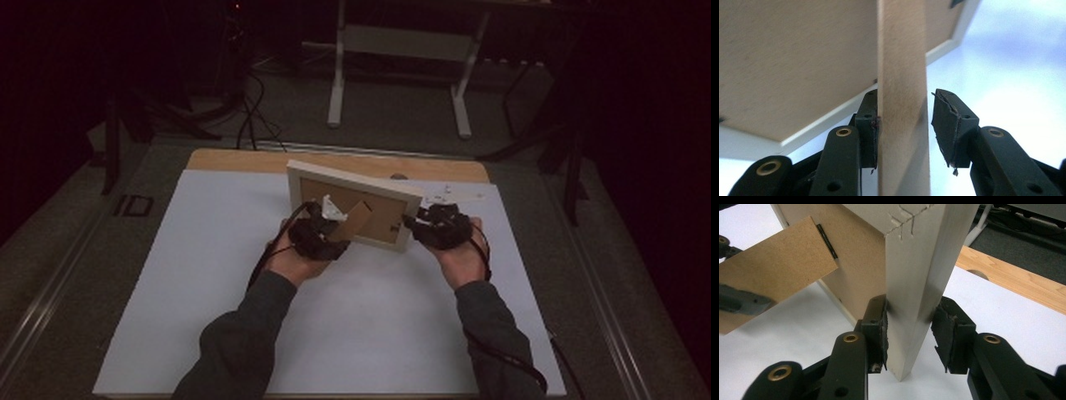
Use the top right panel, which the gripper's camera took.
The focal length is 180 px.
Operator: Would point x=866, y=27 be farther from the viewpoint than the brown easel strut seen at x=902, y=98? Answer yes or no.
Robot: Yes
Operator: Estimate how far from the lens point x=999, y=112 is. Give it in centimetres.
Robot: About 19 cm
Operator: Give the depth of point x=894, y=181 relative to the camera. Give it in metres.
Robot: About 0.08 m
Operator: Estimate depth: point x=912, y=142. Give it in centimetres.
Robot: About 9 cm
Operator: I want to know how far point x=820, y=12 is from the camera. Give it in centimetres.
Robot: About 10 cm
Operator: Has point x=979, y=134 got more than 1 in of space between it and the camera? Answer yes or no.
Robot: Yes
